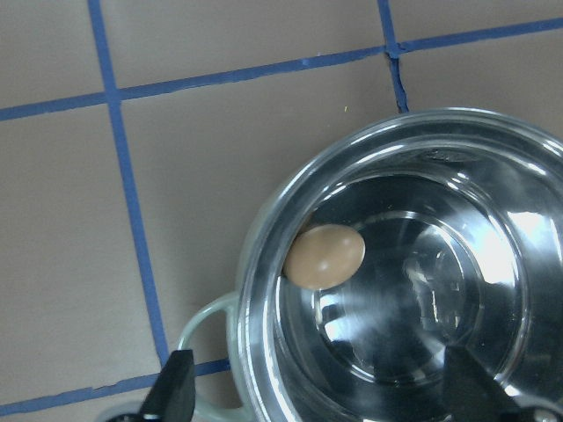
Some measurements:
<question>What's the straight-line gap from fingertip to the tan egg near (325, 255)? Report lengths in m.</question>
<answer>0.116</answer>
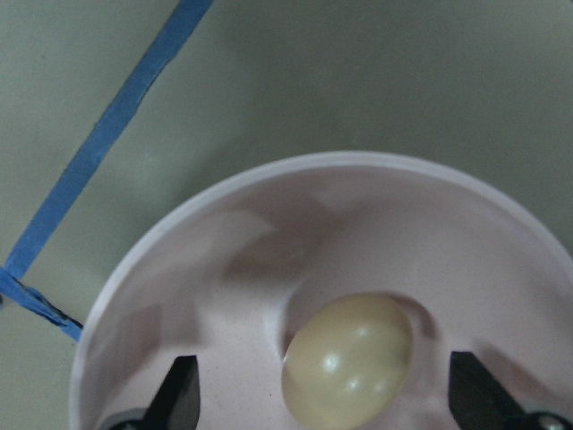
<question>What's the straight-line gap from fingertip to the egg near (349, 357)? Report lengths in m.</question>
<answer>0.016</answer>
